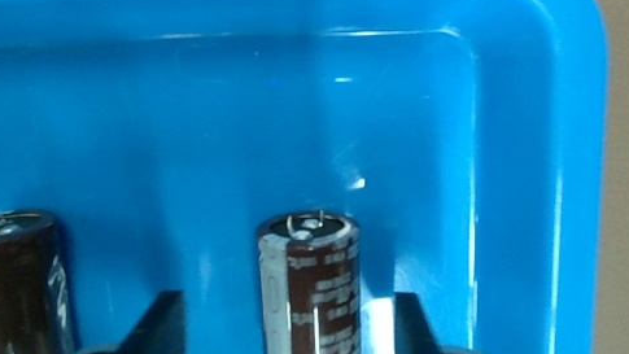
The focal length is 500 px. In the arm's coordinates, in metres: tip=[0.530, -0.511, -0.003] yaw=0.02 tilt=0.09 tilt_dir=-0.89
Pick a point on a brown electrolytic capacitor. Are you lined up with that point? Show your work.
Brown electrolytic capacitor: pixel (1, 269)
Spot straight below the gripper: (287, 331)
Error right in the picture ≈ -0.075 m
Error up in the picture ≈ 0.034 m
Picture right, in the arm's axes = (cos(yaw), sin(yaw)) = (cos(0.02), sin(0.02)) = (1.000, 0.020)
Picture up, in the arm's axes = (-sin(yaw), cos(yaw)) = (-0.020, 1.000)
Move = error right · picture right + error up · picture up = -0.075 · (1.000, 0.020) + 0.034 · (-0.020, 1.000) = (-0.076, 0.033) m
New position = tip + move = (0.530, -0.511) + (-0.076, 0.033) = (0.454, -0.478) m
Distance to move = √((-0.076)² + 0.033²) = 0.083 m
Lined up (within 0.02 m)? 0.083 ≥ 0.02, so no
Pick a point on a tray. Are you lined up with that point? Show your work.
Tray: pixel (166, 90)
Spot straight below the gripper: (287, 331)
Error right in the picture ≈ -0.034 m
Error up in the picture ≈ 0.079 m
Picture right, in the arm's axes = (cos(yaw), sin(yaw)) = (cos(0.02), sin(0.02)) = (1.000, 0.020)
Picture up, in the arm's axes = (-sin(yaw), cos(yaw)) = (-0.020, 1.000)
Move = error right · picture right + error up · picture up = -0.034 · (1.000, 0.020) + 0.079 · (-0.020, 1.000) = (-0.036, 0.078) m
New position = tip + move = (0.530, -0.511) + (-0.036, 0.078) = (0.494, -0.433) m
Distance to move = √((-0.036)² + 0.078²) = 0.086 m
Lined up (within 0.02 m)? 0.086 ≥ 0.02, so no
